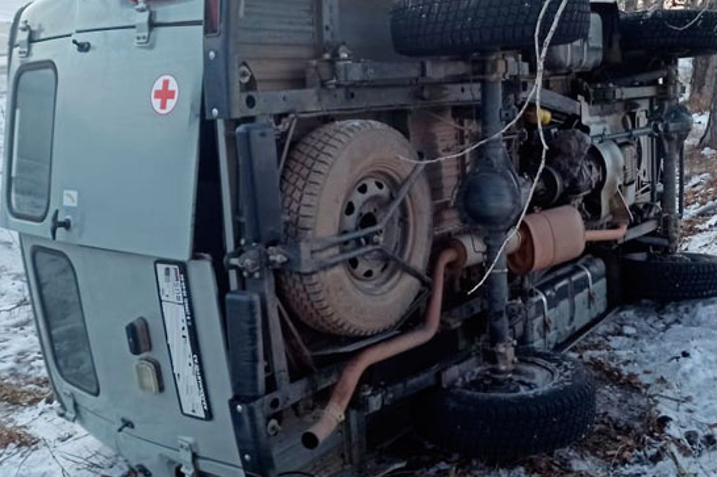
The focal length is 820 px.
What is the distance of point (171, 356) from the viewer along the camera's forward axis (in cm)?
305

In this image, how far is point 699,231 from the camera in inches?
292

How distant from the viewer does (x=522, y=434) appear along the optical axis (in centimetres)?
334

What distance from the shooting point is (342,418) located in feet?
10.2

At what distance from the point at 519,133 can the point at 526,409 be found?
1430 millimetres

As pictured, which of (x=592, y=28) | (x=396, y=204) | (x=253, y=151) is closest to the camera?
(x=253, y=151)

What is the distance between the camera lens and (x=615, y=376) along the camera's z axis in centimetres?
454

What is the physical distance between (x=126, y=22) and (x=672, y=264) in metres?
3.81

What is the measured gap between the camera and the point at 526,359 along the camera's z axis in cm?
387

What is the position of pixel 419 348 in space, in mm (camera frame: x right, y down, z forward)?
(271, 493, 3683)

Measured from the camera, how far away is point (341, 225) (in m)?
3.04

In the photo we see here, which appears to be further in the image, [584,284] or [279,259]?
[584,284]

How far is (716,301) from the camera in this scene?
5.40 metres

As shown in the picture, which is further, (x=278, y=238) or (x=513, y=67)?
(x=513, y=67)

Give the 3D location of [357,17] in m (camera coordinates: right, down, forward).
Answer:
(-0.01, -0.90, 3.32)

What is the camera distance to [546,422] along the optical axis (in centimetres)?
336

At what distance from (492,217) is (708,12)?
104 inches

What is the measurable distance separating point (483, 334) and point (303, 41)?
1.79 meters

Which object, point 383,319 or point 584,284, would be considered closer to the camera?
point 383,319

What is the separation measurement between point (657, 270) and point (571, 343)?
946mm

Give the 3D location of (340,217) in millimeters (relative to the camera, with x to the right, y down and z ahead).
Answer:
(-67, -77, 2994)

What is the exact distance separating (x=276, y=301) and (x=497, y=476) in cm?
135

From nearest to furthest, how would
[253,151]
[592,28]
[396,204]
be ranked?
[253,151], [396,204], [592,28]
